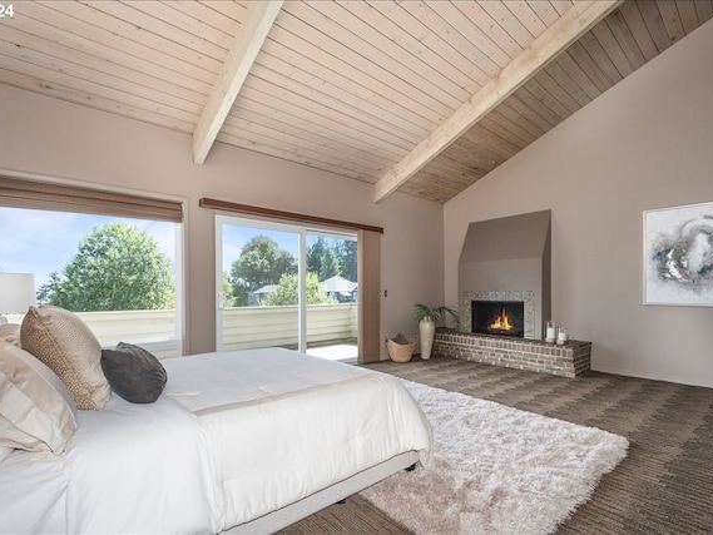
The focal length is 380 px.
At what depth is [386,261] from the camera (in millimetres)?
5788

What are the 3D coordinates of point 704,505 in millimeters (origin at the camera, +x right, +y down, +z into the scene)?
(1752, 1198, 1920)

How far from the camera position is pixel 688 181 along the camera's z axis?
4272 mm

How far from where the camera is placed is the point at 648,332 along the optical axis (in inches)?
178

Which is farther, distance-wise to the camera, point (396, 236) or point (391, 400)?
point (396, 236)

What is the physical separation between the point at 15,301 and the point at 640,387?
558cm

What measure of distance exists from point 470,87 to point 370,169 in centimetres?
165

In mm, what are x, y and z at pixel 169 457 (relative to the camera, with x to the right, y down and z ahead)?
(-656, 669, 1343)

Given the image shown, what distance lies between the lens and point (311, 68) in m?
3.48

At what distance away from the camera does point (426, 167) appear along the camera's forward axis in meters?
5.53

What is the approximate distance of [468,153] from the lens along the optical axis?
5.44 metres

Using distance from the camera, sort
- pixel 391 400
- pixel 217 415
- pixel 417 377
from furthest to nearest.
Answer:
pixel 417 377 > pixel 391 400 > pixel 217 415

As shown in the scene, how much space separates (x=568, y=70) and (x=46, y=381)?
17.5 ft

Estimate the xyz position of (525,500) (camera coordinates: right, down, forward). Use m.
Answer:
(0.86, 1.19, 1.94)

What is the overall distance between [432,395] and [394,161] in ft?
10.1

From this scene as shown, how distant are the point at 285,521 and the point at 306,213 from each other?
12.0ft

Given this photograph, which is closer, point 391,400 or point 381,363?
point 391,400

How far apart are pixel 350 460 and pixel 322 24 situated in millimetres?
3155

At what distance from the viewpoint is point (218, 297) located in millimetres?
4061

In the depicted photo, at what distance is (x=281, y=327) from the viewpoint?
4.64 meters

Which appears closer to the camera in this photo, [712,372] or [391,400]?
[391,400]

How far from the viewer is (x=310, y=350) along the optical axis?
5.00 metres

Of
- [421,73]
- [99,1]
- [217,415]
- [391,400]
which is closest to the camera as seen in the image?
[217,415]
